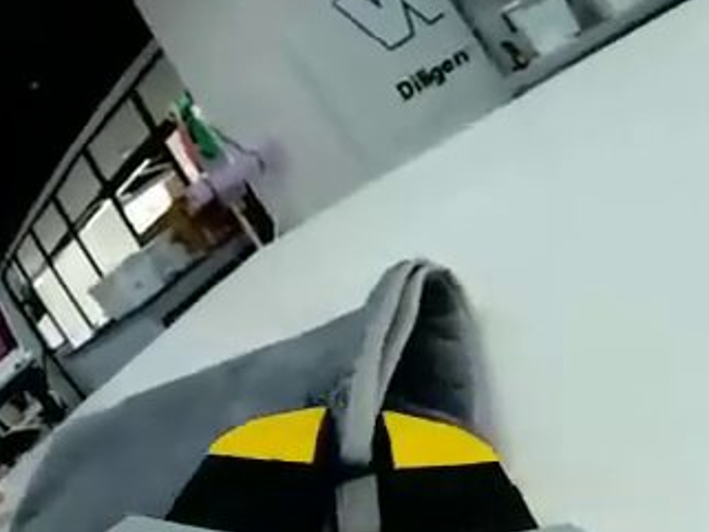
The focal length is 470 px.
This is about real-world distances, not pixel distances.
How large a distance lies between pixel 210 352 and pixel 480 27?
2.36 m

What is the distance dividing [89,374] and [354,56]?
2565 millimetres

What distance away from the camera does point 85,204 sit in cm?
456.5

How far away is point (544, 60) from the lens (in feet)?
5.76

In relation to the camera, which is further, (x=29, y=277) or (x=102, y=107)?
(x=29, y=277)

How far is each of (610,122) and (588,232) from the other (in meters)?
0.21

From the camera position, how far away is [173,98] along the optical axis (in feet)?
12.02

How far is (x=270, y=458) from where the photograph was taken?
0.297 feet

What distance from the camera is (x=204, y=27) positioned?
2.57 metres

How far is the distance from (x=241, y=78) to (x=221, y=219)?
2.959 feet

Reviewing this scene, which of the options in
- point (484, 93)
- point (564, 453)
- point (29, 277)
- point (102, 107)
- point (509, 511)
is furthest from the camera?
point (29, 277)

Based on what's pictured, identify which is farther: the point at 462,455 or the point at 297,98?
the point at 297,98

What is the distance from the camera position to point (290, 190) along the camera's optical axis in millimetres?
2870

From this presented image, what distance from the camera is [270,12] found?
247.6cm

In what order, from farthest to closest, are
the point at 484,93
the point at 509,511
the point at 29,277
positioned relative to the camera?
the point at 29,277 → the point at 484,93 → the point at 509,511

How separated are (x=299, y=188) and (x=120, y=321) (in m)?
1.34

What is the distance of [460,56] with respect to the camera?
239.7 cm

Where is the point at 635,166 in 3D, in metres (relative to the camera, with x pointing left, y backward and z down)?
(-0.198, -0.281, -0.063)

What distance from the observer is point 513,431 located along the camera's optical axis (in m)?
0.16

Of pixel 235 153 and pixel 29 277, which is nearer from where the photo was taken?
pixel 235 153

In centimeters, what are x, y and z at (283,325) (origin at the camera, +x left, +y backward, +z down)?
(7.3, -48.2, 6.3)

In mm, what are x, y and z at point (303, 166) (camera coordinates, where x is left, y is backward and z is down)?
(309, -2791, -602)

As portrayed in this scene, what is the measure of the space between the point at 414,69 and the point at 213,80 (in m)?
1.27
